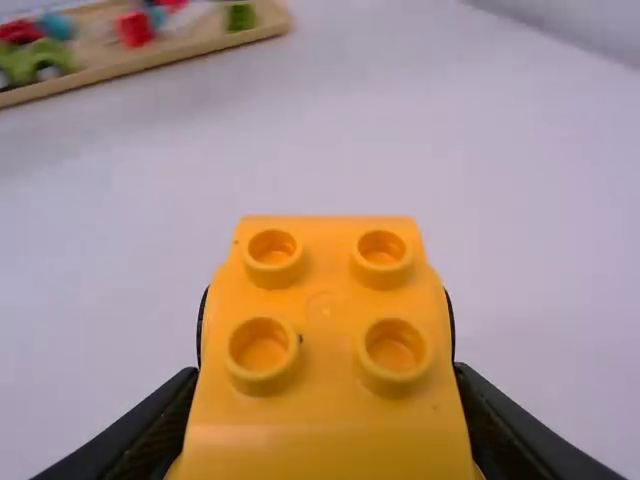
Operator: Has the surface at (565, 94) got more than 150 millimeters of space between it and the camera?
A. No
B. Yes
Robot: B
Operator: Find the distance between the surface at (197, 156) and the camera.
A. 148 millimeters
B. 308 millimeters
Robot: B
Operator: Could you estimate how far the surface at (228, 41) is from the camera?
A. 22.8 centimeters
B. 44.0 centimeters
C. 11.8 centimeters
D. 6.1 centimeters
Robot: B
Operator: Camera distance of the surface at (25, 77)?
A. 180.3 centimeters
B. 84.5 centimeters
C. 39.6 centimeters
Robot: C
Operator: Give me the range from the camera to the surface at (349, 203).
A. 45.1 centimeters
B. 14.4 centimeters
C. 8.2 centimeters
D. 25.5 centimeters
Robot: D
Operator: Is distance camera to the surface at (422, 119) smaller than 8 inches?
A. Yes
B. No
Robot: B
